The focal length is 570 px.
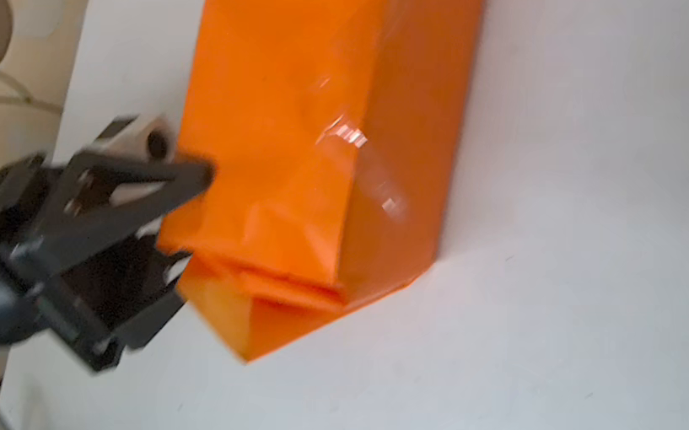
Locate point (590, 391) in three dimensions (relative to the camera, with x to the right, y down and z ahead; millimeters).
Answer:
(93, 61, 220)

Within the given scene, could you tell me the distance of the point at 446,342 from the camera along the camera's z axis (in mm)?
265

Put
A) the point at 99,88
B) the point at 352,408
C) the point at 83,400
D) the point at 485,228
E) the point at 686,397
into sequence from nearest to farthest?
the point at 686,397
the point at 485,228
the point at 352,408
the point at 83,400
the point at 99,88

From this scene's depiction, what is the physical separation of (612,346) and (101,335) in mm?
232

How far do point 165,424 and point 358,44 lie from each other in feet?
1.032

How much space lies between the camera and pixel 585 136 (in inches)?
9.00

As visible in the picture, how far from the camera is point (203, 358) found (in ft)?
1.303

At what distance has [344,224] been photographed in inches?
8.59

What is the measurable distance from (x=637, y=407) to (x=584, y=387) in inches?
0.74

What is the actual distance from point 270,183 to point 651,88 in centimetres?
15.6

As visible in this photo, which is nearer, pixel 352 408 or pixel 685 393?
pixel 685 393

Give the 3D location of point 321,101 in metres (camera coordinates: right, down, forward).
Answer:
(-0.009, -0.044, 0.226)

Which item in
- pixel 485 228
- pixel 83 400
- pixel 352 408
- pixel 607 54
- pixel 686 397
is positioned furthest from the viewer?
pixel 83 400

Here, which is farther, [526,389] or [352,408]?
[352,408]

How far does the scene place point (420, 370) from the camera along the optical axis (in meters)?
0.274

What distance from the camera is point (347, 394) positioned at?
304 millimetres

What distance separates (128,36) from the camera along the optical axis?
55.3 centimetres

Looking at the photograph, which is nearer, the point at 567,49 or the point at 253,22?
the point at 567,49

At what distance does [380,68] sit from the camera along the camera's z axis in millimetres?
218

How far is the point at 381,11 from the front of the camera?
215 mm

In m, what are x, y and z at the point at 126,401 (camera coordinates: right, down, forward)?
(-0.171, 0.135, 0.463)

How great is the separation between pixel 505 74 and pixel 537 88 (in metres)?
0.018

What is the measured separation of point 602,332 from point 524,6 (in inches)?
5.36
